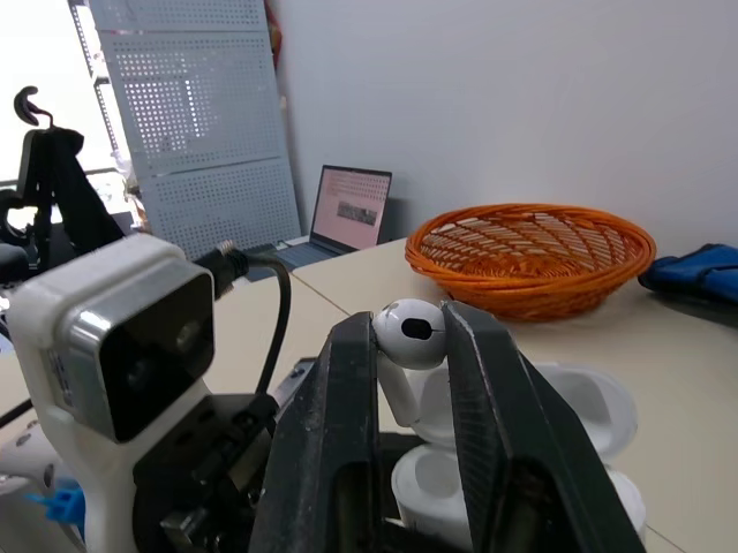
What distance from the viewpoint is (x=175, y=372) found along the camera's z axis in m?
0.14

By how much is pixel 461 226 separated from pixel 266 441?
58.5cm

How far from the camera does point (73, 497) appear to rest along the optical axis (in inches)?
6.03

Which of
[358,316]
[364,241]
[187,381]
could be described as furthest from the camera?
[364,241]

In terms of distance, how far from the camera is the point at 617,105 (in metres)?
0.63

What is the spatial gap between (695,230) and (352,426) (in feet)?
2.20

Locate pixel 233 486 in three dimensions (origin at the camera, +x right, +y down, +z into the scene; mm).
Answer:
(-44, 67, 143)

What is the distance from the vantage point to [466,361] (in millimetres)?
79

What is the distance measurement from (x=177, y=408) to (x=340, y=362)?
106 mm

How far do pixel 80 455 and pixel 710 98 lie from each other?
2.285ft

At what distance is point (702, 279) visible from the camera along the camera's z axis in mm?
479

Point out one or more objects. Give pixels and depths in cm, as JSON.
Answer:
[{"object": "white earbud", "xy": [411, 333], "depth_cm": 9.7}]

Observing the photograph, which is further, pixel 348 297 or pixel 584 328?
pixel 348 297

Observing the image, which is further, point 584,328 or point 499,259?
point 499,259

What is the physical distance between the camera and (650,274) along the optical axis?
0.53 m

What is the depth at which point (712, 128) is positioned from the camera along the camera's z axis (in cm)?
54.3

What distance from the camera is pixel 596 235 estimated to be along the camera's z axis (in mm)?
612

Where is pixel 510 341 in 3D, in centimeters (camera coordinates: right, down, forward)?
(2.4, 1.1, 7.9)
